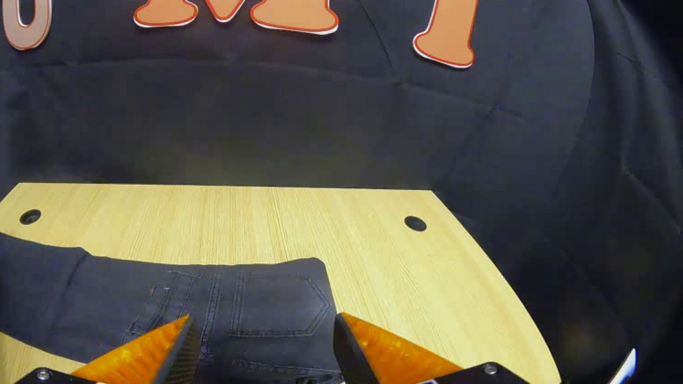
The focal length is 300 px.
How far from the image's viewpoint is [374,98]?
56.7 cm

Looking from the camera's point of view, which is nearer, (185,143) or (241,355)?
(241,355)

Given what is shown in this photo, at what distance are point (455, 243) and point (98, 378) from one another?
2.249ft

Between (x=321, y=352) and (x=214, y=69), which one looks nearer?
(x=321, y=352)

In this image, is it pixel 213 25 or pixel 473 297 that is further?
pixel 473 297

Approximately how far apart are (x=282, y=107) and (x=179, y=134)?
0.712 ft

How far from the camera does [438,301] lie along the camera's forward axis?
463 mm

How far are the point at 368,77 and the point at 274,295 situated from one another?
1.519 feet

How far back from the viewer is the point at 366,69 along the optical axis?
517 millimetres

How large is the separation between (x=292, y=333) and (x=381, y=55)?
21.18 inches

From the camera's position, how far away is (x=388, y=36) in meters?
0.476

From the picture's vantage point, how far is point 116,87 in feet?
1.300

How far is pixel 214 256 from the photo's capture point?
17.10 inches

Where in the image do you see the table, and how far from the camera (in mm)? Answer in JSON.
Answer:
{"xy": [240, 223], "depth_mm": 527}

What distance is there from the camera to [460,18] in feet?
1.539

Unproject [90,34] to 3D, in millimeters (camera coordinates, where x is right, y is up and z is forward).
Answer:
(-417, 342, 305)

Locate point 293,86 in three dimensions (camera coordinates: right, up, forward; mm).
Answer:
(-78, 222, 507)

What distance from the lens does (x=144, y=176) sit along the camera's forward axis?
21.51 inches

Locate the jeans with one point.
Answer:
[186, 310]
